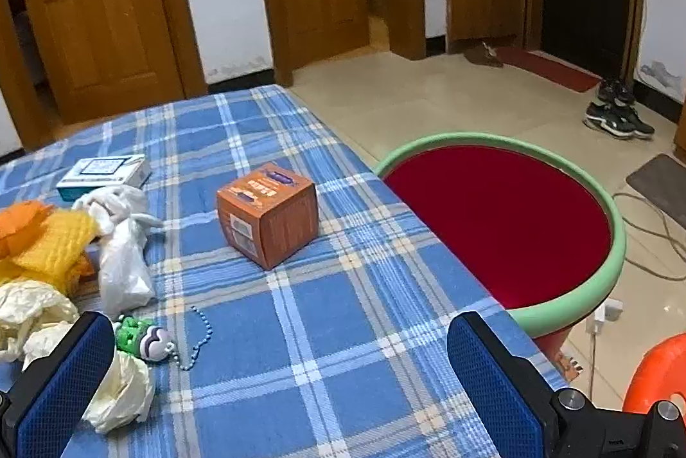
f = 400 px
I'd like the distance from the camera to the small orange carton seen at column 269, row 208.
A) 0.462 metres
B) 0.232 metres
B
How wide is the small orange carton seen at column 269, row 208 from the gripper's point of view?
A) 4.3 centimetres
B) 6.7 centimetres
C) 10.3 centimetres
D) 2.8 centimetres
B
